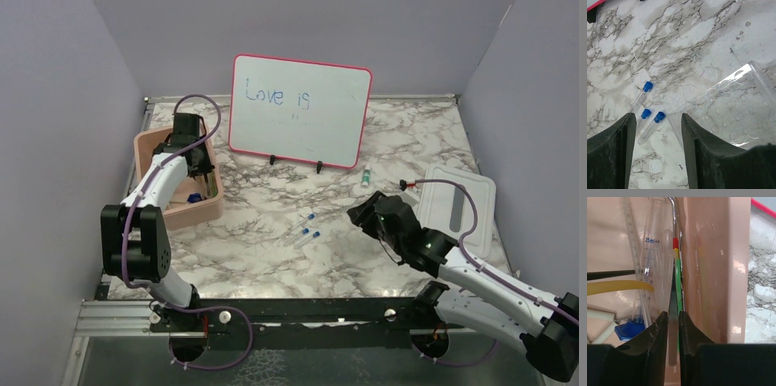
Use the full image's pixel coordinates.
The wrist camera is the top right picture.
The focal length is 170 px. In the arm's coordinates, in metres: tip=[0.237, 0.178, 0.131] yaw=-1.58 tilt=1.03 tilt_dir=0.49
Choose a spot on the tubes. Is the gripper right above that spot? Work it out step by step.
Tubes: at (643, 118)
Where the gripper would land: (712, 106)
Error right in the picture ≈ -0.128 m
Error up in the picture ≈ -0.027 m
Picture right, in the arm's axes = (cos(yaw), sin(yaw)) = (cos(-1.58), sin(-1.58)) = (-0.009, -1.000)
Picture up, in the arm's axes = (-sin(yaw), cos(yaw)) = (1.000, -0.009)
Move = error right * picture right + error up * picture up = -0.128 * (-0.009, -1.000) + (-0.027) * (1.000, -0.009) = (-0.026, 0.128) m
Goal = tip + move = (0.237, 0.178) + (-0.026, 0.128) = (0.211, 0.306) m
Distance to move = sqrt((-0.026)^2 + 0.128^2) = 0.131 m
Lined up (within 0.02 m)? 0.131 >= 0.02, so no
